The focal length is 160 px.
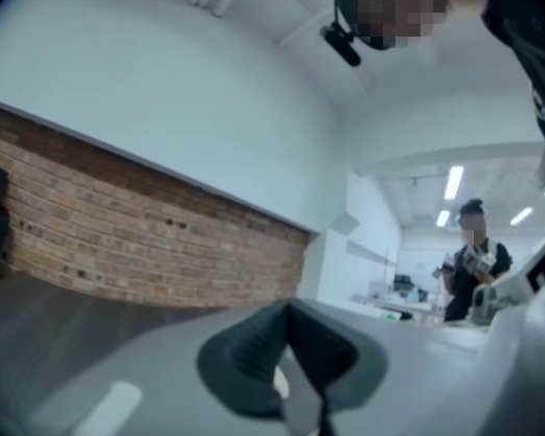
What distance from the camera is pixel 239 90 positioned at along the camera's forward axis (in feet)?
2.779

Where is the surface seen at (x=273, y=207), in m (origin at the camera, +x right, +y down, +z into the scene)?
(0.006, -0.066, 0.992)

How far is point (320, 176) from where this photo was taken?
1.367 metres

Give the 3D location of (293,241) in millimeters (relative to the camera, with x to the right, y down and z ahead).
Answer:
(172, 191, 1283)

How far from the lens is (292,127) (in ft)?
3.762

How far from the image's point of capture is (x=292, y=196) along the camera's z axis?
1112 millimetres

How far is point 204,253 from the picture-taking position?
83.1 cm

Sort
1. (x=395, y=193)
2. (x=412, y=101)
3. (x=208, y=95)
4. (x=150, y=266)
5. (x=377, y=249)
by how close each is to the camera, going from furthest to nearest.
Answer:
(x=395, y=193), (x=377, y=249), (x=412, y=101), (x=208, y=95), (x=150, y=266)

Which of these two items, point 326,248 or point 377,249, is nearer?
point 326,248

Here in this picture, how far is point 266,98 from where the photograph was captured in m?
0.986

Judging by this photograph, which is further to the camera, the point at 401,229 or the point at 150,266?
the point at 401,229

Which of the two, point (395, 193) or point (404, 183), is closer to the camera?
point (404, 183)

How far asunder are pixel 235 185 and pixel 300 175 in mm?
566

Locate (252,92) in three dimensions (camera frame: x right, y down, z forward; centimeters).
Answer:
(-14.8, -85.4, 91.4)

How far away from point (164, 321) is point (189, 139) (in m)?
0.829

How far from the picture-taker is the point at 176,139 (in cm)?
63.8

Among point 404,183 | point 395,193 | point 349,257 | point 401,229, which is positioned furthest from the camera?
point 401,229

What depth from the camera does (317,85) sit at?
1470 mm

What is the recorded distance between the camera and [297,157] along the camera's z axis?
1.169m

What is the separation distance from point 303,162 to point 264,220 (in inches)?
22.43

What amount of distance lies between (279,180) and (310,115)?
0.829 m

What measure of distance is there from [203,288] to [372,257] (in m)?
2.909

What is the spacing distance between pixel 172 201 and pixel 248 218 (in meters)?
0.464
